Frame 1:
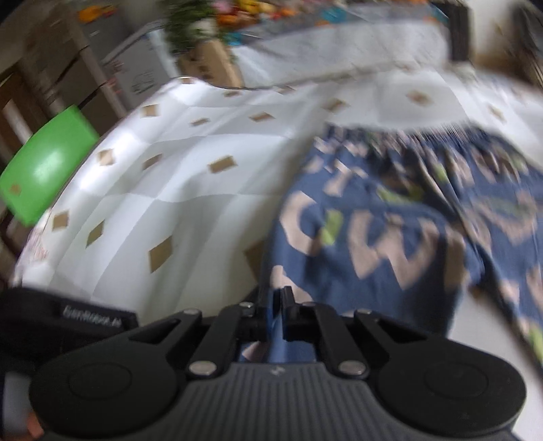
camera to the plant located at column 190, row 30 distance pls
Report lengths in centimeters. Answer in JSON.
{"answer_cm": 103.4}

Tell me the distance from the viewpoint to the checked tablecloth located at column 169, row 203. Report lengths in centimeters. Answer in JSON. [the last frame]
{"answer_cm": 37.1}

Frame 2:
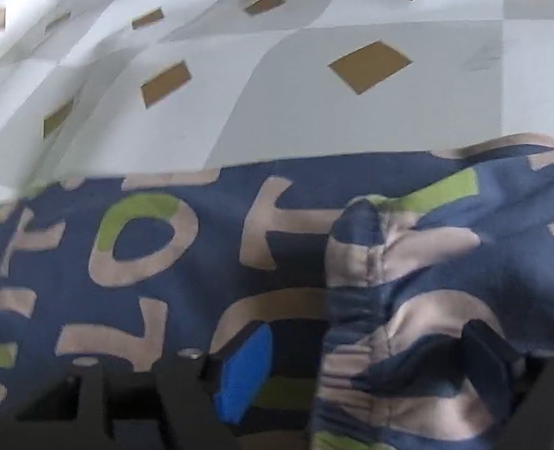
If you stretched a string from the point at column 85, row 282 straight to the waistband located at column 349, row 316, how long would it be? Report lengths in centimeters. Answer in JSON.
{"answer_cm": 17.0}

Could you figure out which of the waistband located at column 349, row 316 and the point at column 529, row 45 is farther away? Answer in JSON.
{"answer": "point at column 529, row 45"}

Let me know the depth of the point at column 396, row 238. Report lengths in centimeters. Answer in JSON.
{"answer_cm": 17.3}

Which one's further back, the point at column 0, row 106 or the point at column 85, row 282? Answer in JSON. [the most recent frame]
{"answer": "point at column 0, row 106"}

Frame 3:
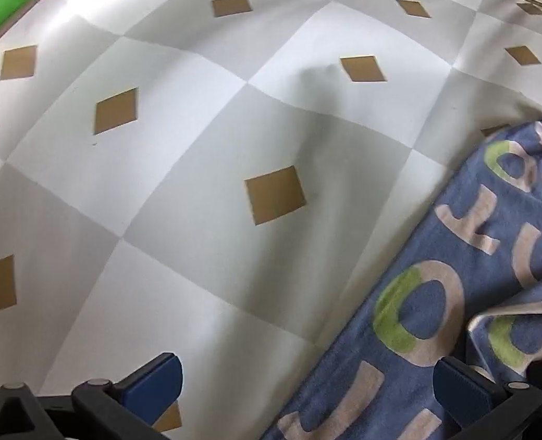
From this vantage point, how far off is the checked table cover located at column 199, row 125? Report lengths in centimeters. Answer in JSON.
{"answer_cm": 33.3}

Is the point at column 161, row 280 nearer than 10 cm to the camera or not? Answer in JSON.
{"answer": false}

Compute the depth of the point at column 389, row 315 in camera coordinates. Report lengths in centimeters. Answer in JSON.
{"answer_cm": 23.9}

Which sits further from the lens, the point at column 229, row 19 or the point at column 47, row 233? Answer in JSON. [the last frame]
{"answer": "point at column 229, row 19"}

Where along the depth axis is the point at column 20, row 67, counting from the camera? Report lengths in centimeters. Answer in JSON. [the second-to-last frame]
{"answer_cm": 54.7}

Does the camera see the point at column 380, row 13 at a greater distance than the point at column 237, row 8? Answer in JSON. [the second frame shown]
{"answer": false}

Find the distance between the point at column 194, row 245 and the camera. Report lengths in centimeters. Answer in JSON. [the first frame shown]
{"answer_cm": 27.3}

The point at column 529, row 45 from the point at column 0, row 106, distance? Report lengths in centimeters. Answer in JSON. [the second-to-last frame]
{"answer_cm": 55.4}

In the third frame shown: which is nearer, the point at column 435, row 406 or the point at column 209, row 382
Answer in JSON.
{"answer": "point at column 435, row 406"}

